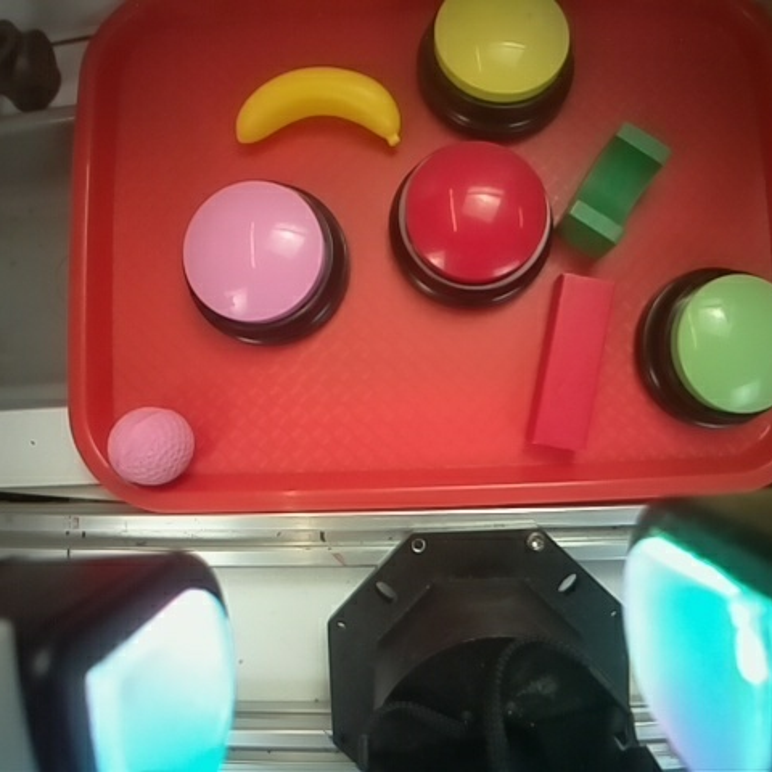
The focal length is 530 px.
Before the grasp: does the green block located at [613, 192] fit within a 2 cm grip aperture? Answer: No.
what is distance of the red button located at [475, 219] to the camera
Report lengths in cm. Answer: 26.9 cm.
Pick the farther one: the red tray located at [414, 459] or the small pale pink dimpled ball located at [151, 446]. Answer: The red tray.
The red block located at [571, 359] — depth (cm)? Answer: 29.0 cm.
